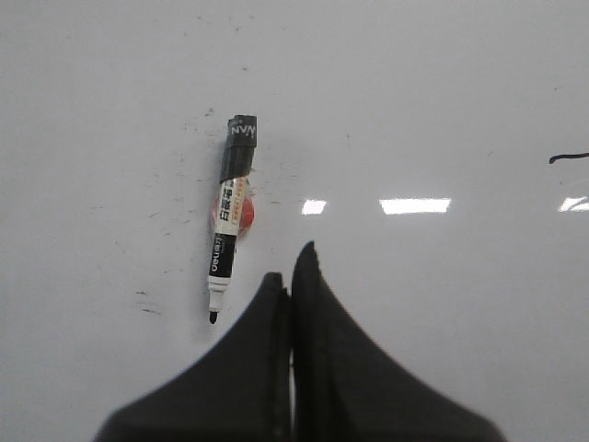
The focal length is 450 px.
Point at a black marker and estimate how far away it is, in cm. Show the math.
Pixel: (242, 126)
Endpoints: (213, 323), (245, 115)
Size in pixels = √((245 − 213)² + (323 − 115)²) = 210 px
True size ≈ 14.2 cm
Distance from the camera = focal length × true size / size in pixels = 450 × 14.2 / 210 = 30.4 cm
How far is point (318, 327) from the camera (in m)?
0.088
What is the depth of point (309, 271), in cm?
11.3
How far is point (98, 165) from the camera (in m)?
0.321
